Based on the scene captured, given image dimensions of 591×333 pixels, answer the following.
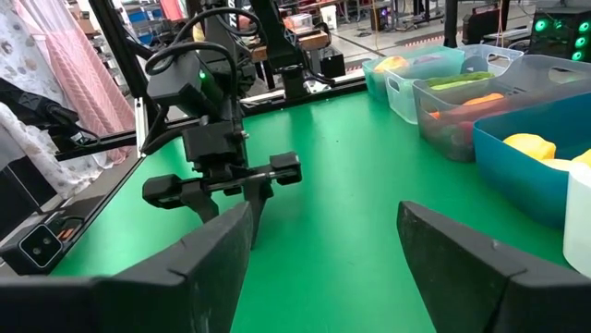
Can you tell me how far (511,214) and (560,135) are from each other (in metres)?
0.149

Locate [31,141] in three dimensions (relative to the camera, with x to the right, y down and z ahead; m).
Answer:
(-2.389, -0.214, 2.684)

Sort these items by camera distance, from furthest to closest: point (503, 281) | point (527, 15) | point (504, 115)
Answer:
point (527, 15)
point (504, 115)
point (503, 281)

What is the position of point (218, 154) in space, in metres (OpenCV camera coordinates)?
(-0.082, -0.012, 0.316)

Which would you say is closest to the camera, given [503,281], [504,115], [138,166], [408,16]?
[503,281]

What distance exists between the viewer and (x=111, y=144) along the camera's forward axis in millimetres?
793

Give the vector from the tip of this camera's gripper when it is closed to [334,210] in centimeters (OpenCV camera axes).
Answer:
(3.7, 3.6, 25.9)

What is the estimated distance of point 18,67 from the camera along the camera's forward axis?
2748 mm

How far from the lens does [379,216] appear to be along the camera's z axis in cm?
34.0

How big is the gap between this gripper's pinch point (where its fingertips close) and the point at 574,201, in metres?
0.230

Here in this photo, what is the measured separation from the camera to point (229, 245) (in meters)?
0.079

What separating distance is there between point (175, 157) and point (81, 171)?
3.350 metres

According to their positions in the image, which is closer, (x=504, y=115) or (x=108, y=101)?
(x=504, y=115)

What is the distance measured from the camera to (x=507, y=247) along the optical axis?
69mm

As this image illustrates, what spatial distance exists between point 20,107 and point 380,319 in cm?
89.7

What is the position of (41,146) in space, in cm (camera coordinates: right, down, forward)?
(-237.0, -17.7, 275.9)

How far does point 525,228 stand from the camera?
283mm

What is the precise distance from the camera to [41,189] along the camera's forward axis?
2862 millimetres

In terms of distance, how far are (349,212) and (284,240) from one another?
0.277 feet

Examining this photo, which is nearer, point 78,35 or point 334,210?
point 334,210

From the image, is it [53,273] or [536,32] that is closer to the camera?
[53,273]

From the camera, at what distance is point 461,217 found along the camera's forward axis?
1.024 ft

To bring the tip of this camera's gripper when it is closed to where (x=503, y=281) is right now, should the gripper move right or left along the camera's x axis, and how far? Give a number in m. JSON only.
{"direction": "right", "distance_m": 0.031}

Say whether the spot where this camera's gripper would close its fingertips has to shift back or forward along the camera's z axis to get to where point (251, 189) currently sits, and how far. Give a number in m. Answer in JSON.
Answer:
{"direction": "forward", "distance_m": 0.238}

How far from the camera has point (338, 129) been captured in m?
0.577

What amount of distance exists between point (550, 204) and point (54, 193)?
150.95 inches

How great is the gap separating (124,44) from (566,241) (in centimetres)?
82.2
